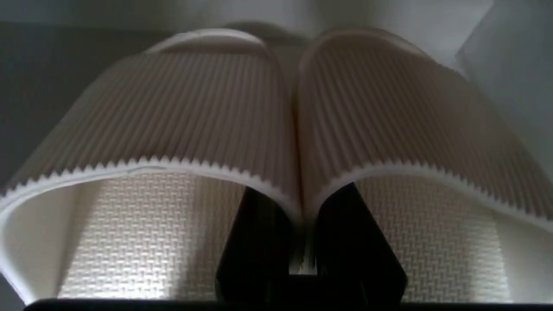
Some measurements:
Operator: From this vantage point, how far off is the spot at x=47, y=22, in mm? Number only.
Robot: 248
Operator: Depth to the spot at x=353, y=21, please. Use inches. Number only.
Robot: 9.3
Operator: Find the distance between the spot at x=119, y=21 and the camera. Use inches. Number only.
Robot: 9.7
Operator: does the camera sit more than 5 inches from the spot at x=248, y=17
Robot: Yes.
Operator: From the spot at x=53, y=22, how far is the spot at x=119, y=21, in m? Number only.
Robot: 0.060
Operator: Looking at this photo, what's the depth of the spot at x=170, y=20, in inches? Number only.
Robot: 9.6
